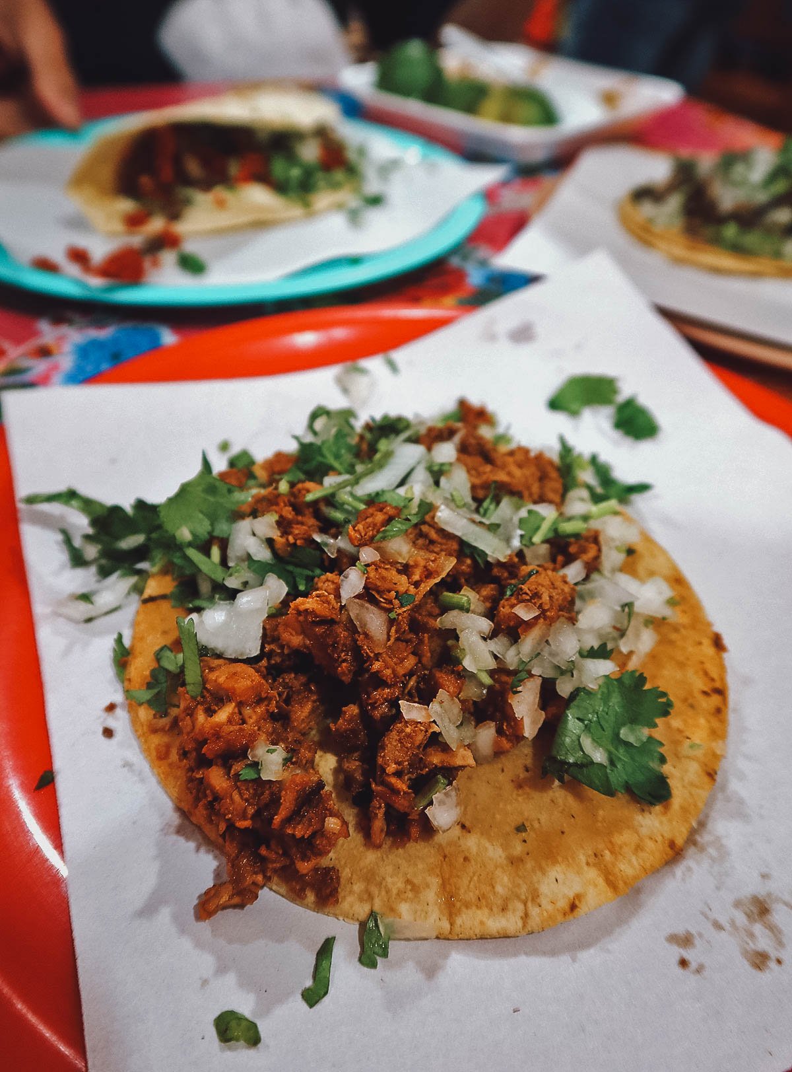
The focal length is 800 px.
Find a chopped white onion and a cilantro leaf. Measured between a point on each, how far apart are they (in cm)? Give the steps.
Chopped white onion: at (233, 625), depth: about 16.1 cm
Cilantro leaf: at (613, 739), depth: about 15.7 cm
Difference in the image plane: about 7.9 cm
Depth difference = 16.1 - 15.7 = 0.4 cm
Total distance = sqrt(difference in the image plane^2 + depth difference^2) = sqrt(7.9^2 + 0.4^2) = 7.9 cm
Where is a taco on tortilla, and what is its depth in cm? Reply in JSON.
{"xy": [416, 674], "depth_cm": 15.5}
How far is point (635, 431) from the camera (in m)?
0.235
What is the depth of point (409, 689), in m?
0.154
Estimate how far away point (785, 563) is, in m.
0.202
